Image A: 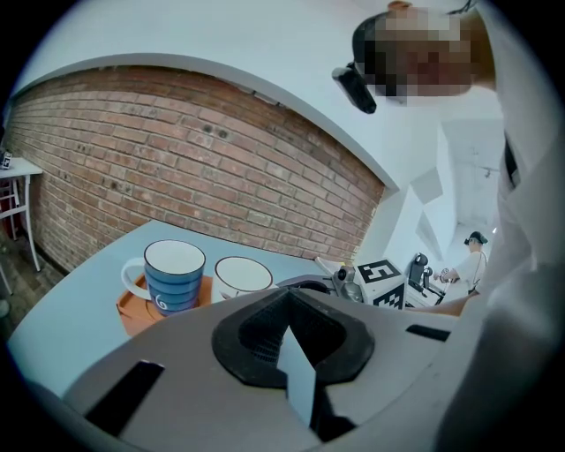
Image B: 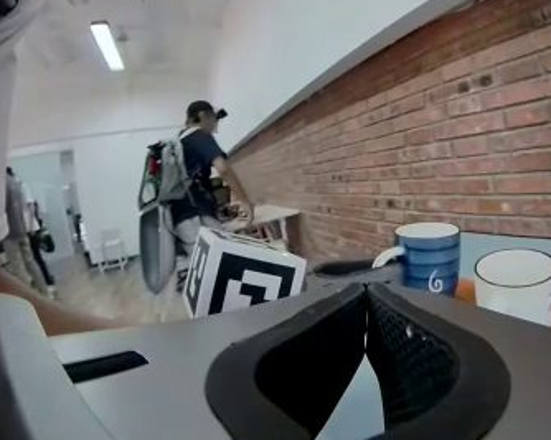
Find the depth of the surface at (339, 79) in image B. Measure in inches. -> 39.6
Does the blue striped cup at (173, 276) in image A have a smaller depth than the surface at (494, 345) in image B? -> no
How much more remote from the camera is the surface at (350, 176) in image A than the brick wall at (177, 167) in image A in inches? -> 11.4
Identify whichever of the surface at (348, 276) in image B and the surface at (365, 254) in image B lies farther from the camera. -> surface at (365, 254) in image B
